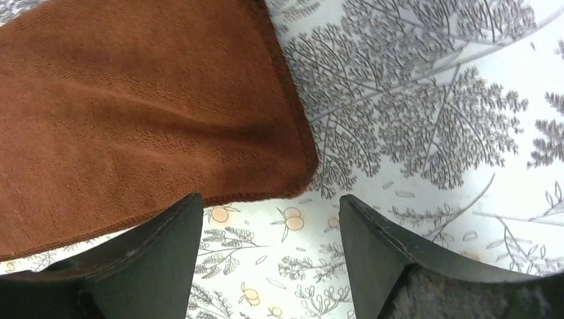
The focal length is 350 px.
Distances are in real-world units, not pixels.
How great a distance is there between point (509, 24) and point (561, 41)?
0.02 m

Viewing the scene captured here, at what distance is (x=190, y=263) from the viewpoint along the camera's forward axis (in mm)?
127

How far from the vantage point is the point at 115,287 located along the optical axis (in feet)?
0.22

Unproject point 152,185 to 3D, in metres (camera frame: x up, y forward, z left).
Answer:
(-0.016, 0.219, 0.081)

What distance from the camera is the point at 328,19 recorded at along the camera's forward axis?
0.17 m

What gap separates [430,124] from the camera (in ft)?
0.55

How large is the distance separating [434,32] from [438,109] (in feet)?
0.11

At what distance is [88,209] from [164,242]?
179 millimetres

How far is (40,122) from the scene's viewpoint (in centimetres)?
22.6

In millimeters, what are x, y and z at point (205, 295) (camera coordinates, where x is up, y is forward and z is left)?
(-96, 246, 54)

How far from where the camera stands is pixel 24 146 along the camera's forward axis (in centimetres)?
23.8

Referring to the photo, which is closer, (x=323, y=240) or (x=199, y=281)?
(x=323, y=240)

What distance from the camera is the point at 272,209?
0.21 m

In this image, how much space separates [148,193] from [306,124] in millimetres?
113

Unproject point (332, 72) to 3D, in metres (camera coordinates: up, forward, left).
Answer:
(0.043, 0.172, -0.024)

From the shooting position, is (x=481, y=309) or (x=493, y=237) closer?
(x=481, y=309)

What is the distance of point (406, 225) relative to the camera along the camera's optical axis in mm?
189

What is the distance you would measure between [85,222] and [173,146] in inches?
4.19

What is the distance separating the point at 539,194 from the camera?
16.7 cm

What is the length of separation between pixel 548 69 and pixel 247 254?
0.18 m

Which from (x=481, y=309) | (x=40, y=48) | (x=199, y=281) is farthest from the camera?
(x=199, y=281)

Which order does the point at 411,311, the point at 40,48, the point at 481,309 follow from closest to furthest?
the point at 481,309 < the point at 411,311 < the point at 40,48

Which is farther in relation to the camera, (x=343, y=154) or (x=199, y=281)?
(x=199, y=281)
